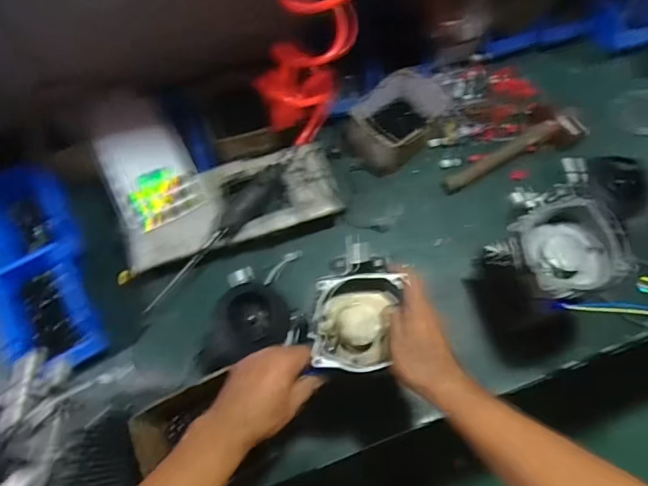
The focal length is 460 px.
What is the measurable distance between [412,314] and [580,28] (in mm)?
784

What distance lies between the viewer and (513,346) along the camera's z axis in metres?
0.71

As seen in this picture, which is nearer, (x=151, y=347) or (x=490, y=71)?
(x=151, y=347)

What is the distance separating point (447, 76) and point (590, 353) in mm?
569

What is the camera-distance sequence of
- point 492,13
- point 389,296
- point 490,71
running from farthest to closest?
point 490,71 > point 492,13 > point 389,296

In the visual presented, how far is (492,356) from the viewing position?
0.73 m

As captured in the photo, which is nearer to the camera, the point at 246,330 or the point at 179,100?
the point at 246,330

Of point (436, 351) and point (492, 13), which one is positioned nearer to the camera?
point (436, 351)

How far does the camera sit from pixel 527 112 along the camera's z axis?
0.88m

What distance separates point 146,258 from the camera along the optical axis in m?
0.73

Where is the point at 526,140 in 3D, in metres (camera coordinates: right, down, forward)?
(0.376, -0.191, 0.859)

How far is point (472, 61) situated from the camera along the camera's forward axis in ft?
3.15

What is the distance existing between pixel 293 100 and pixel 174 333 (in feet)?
1.40

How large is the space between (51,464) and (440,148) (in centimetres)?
74.5

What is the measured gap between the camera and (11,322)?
694mm

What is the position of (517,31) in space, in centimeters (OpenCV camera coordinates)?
(39.2, -42.9, 93.9)

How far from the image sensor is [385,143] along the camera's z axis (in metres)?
0.80

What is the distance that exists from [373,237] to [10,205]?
61.6 centimetres

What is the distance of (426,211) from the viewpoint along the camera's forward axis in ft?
2.71

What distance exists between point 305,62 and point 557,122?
48.4cm

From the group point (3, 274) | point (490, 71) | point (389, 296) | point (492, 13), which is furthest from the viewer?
point (490, 71)

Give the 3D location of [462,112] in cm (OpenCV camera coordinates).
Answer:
(25.9, -24.6, 86.7)

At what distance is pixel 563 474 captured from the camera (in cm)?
35.5
